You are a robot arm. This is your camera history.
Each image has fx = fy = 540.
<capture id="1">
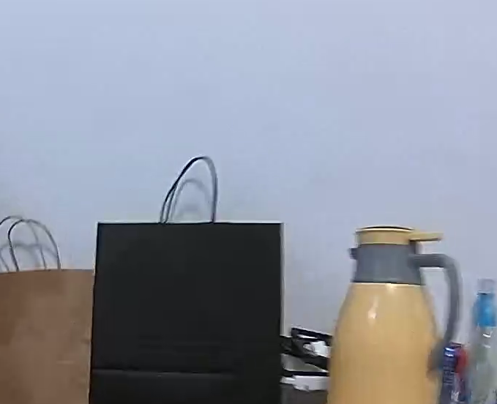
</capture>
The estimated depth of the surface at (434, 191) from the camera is 0.86 m.
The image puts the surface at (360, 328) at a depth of 0.60 m.
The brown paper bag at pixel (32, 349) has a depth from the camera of 0.72 m.
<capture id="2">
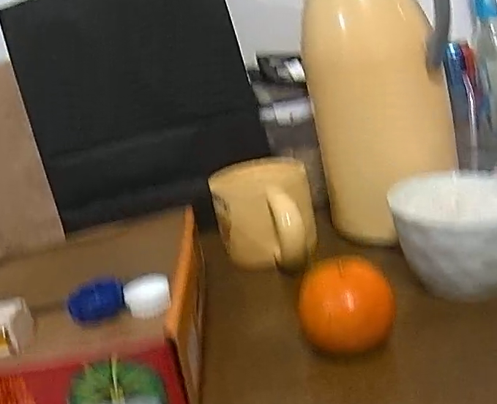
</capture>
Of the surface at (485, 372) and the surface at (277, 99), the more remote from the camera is the surface at (277, 99).
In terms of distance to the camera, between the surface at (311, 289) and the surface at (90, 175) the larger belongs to the surface at (90, 175).
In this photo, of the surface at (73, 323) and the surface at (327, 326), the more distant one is the surface at (73, 323).
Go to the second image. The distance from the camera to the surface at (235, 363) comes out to 0.36 m.
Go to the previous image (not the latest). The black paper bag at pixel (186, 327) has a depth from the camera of 0.70 m.
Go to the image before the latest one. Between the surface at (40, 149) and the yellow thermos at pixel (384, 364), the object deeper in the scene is the surface at (40, 149).
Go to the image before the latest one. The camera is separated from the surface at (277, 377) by 0.68 m.
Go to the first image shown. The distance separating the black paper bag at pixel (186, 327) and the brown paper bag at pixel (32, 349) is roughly 0.24 m.
